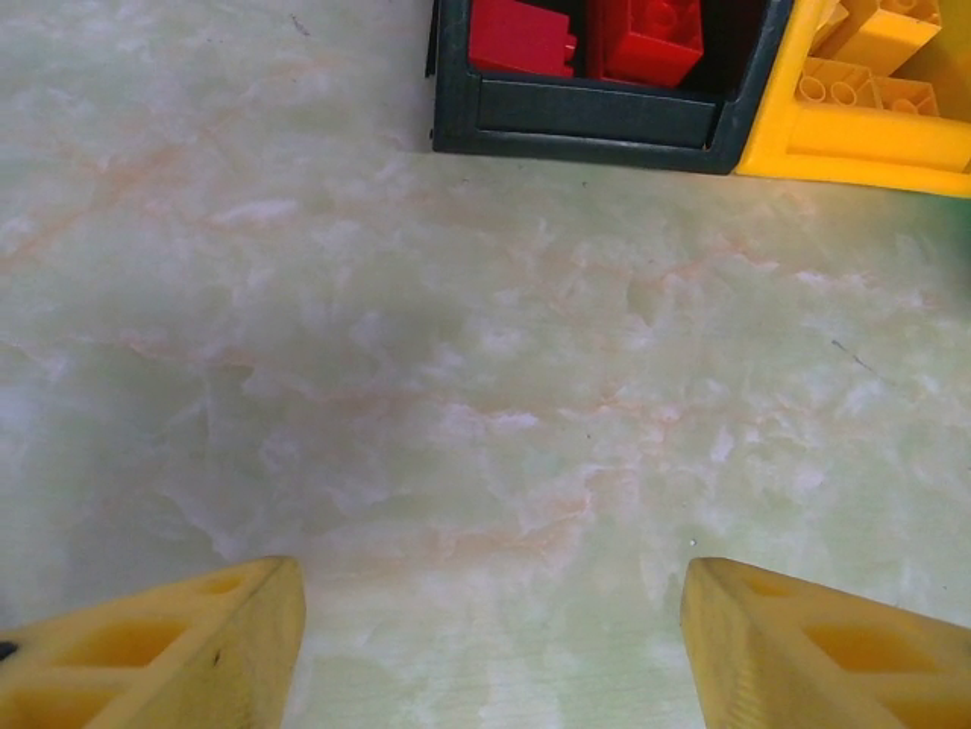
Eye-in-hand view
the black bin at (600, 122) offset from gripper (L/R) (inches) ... right by 1.5
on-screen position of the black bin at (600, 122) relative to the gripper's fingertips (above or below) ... above
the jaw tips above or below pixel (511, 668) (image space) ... above
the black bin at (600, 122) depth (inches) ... 8.6
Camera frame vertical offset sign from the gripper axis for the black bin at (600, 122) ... up
